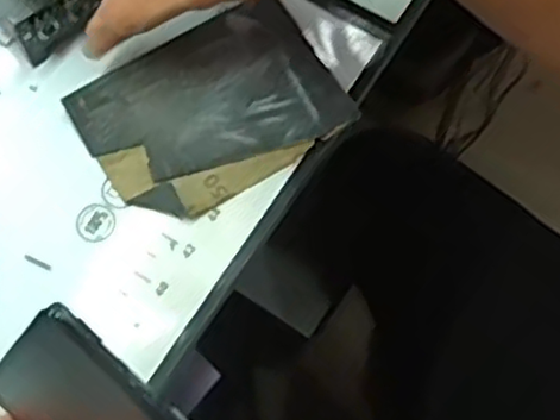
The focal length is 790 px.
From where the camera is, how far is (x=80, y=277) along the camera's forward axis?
1.083ft

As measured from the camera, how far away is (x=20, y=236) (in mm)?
334

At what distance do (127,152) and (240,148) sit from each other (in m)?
0.050

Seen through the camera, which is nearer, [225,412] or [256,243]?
[256,243]

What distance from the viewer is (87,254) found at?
0.334 metres

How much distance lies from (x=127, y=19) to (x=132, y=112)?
5.3cm

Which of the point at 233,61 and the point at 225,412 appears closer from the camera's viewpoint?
the point at 233,61

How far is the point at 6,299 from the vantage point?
0.325 metres

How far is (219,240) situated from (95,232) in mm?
53

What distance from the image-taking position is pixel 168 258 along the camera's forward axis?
335 mm

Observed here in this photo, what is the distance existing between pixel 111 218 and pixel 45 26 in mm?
89

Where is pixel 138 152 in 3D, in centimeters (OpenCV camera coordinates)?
(-6.3, -2.5, 34.6)

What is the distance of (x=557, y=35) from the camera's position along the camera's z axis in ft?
1.020

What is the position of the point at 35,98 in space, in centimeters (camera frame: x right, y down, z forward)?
(-11.3, -5.1, 35.3)

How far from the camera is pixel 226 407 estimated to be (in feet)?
2.562

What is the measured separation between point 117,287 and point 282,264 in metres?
0.495

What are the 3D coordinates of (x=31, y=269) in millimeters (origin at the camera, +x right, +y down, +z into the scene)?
(-105, 25, 329)

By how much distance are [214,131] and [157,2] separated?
0.239ft

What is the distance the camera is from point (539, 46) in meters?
0.319

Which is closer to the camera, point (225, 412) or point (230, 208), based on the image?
point (230, 208)

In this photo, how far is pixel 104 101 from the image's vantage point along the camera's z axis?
0.348 metres
